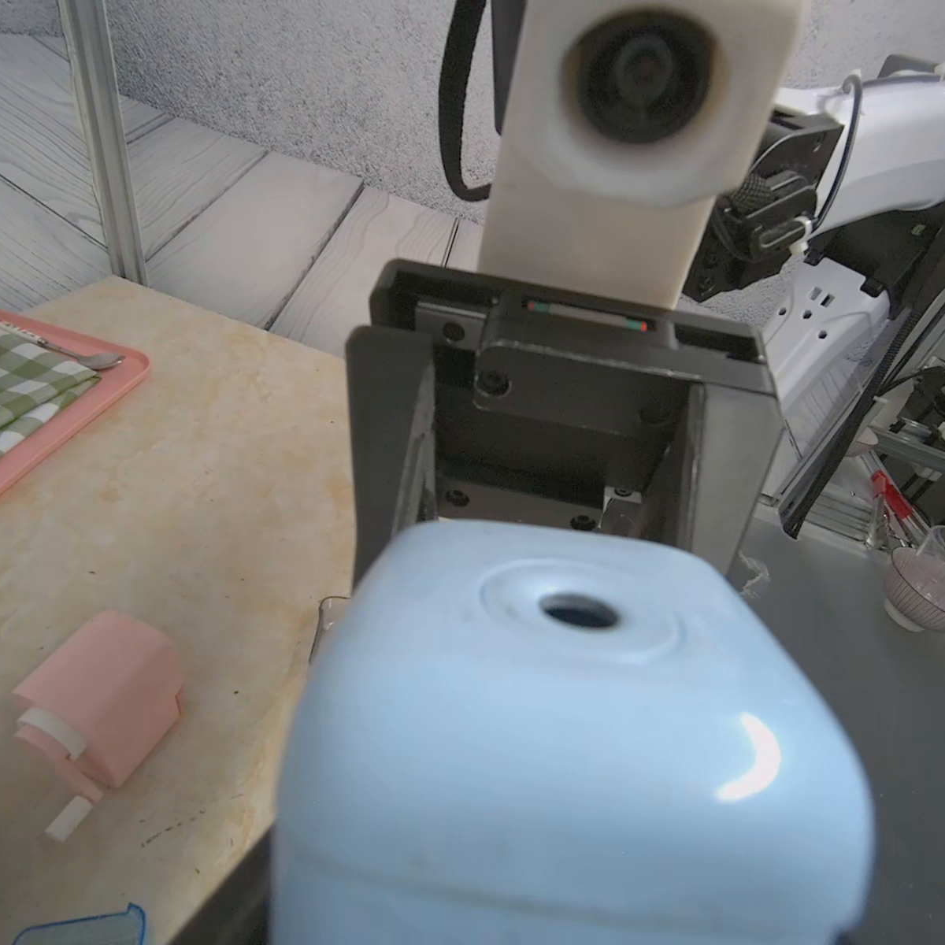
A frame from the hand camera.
Where does the pink sharpener sit laterally compared with the fingertips in centimetres? From here, 20.8 cm left.
Suppose you drive the end effector forward by 20 cm. Would you still come up short of the pink sharpener? No
